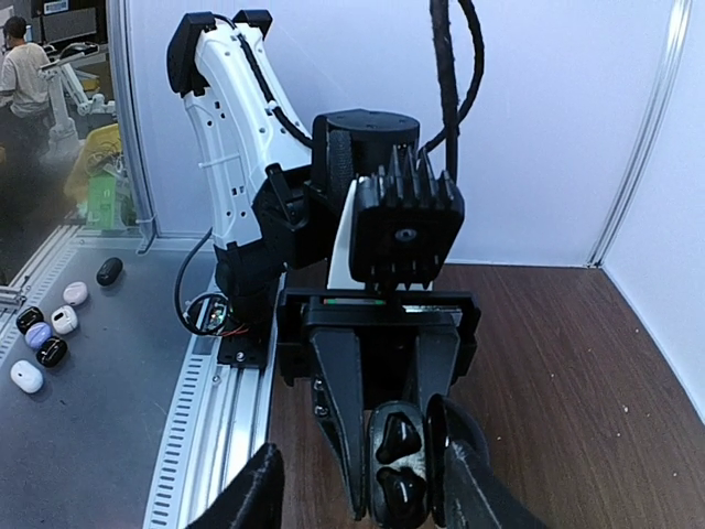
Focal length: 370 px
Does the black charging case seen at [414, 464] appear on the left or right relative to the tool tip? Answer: Right
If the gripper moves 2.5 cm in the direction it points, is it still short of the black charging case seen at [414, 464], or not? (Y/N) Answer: N
